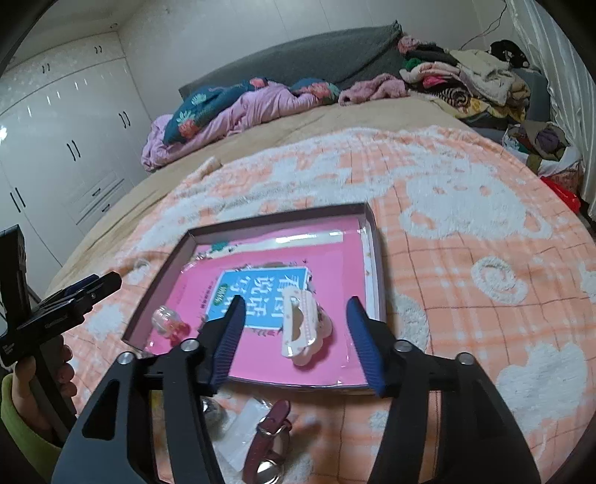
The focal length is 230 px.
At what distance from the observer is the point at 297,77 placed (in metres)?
1.517

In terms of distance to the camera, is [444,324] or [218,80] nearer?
[444,324]

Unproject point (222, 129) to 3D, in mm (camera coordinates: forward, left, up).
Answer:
(1314, 480, 756)

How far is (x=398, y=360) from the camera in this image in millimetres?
67

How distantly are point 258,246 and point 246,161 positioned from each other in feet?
1.562

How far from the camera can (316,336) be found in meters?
0.183

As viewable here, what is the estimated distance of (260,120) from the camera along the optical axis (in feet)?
4.184

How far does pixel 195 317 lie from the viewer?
0.264m

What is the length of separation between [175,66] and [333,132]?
233.1 centimetres

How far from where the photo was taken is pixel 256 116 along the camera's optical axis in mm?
1258

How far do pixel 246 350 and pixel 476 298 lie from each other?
0.795 feet

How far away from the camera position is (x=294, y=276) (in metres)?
0.271

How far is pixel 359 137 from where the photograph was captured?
1.980 ft

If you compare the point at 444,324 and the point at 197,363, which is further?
the point at 444,324

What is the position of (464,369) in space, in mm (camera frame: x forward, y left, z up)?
(54, -58, -43)

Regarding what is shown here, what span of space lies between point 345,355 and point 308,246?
0.159 metres

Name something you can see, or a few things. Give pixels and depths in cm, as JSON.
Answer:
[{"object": "pearl clip", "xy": [167, 319], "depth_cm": 23.0}, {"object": "maroon-strapped watch", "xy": [271, 436], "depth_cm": 11.4}, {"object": "box", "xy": [275, 220], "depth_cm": 33.4}]
